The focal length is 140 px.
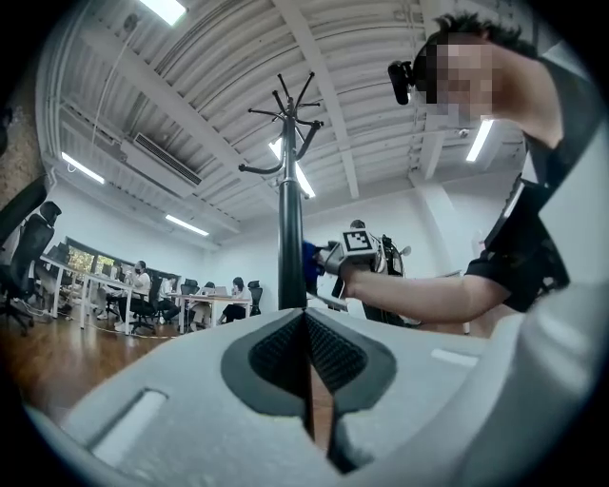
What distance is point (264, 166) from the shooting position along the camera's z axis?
255.6 centimetres

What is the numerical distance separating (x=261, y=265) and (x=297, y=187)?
143.64 inches

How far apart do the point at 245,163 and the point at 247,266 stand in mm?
2715

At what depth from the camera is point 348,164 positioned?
7.559 feet

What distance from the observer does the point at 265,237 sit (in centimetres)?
394.0

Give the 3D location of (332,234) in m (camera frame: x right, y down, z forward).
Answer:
(0.681, -0.119, 3.240)

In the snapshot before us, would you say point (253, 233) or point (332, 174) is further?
point (253, 233)

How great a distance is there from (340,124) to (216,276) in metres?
5.209

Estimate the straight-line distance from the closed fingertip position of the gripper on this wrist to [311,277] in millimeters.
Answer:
190

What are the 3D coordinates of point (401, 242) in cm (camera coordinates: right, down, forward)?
(200.2, 5.0, 259.6)

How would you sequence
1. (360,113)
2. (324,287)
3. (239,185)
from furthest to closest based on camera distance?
(239,185)
(360,113)
(324,287)

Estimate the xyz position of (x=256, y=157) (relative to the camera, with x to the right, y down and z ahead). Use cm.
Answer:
(-83.8, -149.3, 233.2)

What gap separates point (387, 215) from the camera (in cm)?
282.7

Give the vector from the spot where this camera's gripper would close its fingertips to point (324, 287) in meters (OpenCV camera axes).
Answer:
(0.032, 0.034, 0.142)

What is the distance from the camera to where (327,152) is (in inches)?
92.36

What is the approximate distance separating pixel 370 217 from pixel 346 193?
832 millimetres

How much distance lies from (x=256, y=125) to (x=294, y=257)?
7.942 ft

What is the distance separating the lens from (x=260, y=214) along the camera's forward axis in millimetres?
4123

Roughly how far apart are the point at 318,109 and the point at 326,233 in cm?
241.8

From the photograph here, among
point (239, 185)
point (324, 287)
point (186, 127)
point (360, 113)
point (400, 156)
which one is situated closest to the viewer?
point (324, 287)

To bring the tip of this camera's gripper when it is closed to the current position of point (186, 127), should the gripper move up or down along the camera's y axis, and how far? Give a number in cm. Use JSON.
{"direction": "up", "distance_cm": 157.5}

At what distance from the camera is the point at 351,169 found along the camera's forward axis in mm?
2411

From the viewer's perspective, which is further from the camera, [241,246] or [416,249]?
[241,246]

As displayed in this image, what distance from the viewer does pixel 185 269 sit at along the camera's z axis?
12.933ft

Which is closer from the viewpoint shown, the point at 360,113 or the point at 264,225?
the point at 360,113

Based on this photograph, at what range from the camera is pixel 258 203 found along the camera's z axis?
3.613 meters

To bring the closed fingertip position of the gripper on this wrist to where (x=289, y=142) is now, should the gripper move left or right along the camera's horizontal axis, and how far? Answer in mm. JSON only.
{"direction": "left", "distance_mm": 50}
